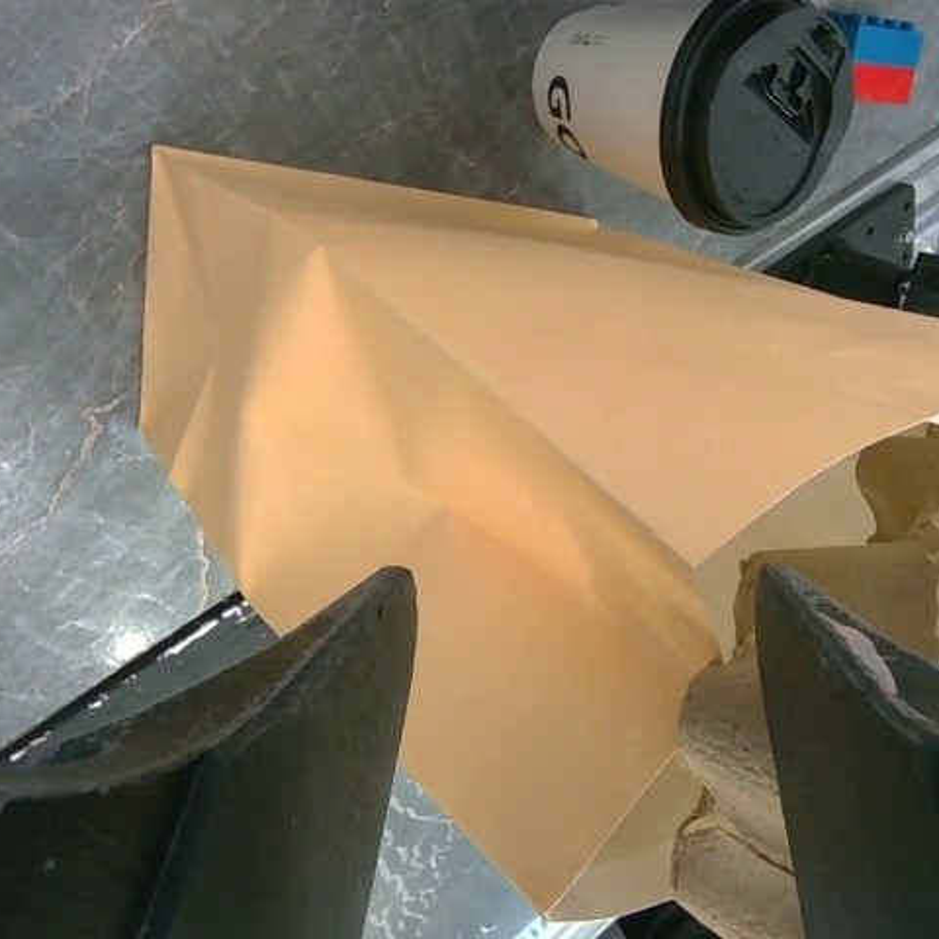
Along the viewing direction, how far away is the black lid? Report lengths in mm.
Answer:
306
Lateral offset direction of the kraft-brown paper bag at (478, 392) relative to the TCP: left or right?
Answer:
left
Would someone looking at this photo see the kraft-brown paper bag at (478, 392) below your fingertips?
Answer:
no
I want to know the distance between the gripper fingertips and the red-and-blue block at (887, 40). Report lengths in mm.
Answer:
438
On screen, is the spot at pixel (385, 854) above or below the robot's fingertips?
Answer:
below
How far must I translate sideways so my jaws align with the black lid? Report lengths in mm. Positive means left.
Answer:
-64
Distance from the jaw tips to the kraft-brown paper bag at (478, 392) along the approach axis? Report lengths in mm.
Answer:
40
